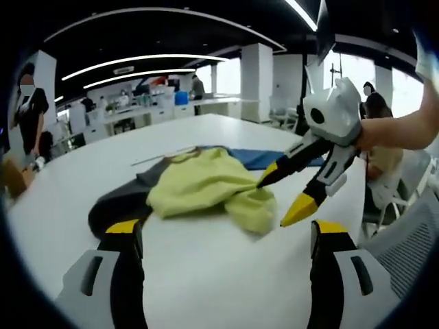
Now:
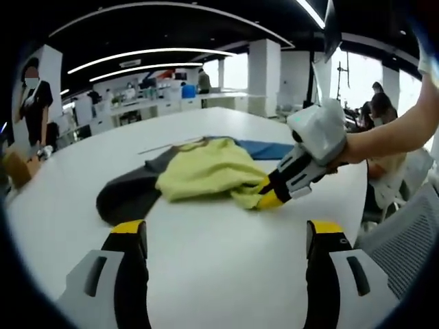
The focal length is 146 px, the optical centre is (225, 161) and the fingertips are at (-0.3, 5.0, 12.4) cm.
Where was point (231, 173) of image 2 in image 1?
[223, 186]
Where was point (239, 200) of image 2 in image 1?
[233, 215]
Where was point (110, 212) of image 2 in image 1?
[101, 229]
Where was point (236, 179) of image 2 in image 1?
[229, 192]
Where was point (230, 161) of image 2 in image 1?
[223, 173]
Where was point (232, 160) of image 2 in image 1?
[224, 172]
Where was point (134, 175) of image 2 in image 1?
[125, 190]
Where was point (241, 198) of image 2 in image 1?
[235, 213]
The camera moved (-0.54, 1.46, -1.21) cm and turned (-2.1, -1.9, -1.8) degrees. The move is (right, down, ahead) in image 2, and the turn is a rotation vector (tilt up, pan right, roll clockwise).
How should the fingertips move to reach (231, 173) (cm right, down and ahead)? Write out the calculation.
Same point in image 1: (223, 186)
Lens distortion: small
Corrected for the turn = (223, 186) rotated by (2.1, 1.9, 1.8) degrees = (227, 181)
Shift in y = 181 - 173 = 8 px, too small to triangulate
Depth by eye ≈ 27.6 cm
Right of the camera ≈ 1.1 cm
Down from the camera ≈ 2.1 cm
Offset = (right, down, depth) - fingertips = (1.1, 2.1, 27.6) - (-0.3, 5.0, 12.4) = (1.4, -2.9, 15.2) cm
Would closing now pinch that exact spot? no
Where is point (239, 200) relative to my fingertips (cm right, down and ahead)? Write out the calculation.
Same point in image 1: (233, 215)
Lens distortion: small
Corrected for the turn = (233, 215) rotated by (2.1, 1.9, 1.8) degrees = (236, 209)
Shift in y = 209 - 200 = 9 px, too small to triangulate
Depth by eye ≈ 25.0 cm
Right of the camera ≈ 2.5 cm
Down from the camera ≈ 6.8 cm
Offset = (right, down, depth) - fingertips = (2.5, 6.8, 25.0) - (-0.3, 5.0, 12.4) = (2.8, 1.8, 12.6) cm
Would closing now pinch that exact spot? no
